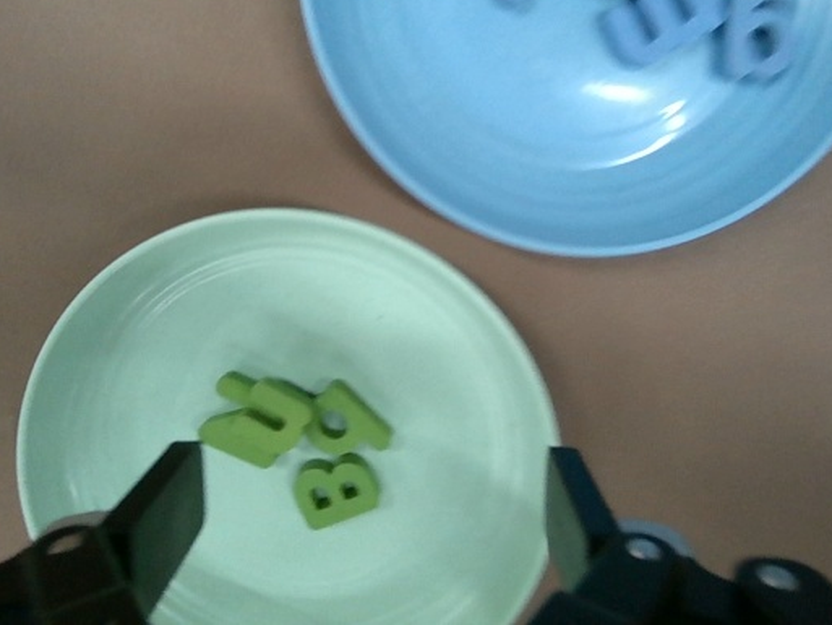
For alignment with the plate at pixel <501, 112>, how much vertical motion in the tool frame does the gripper need, in centimeters?
up by 10.3 cm
Left or right of the gripper: the plate at pixel <501, 112>?
right
From the tips of the fingers, how far forward along the approach axis is the plate at pixel <501, 112>, in centimeters?
7.0 cm
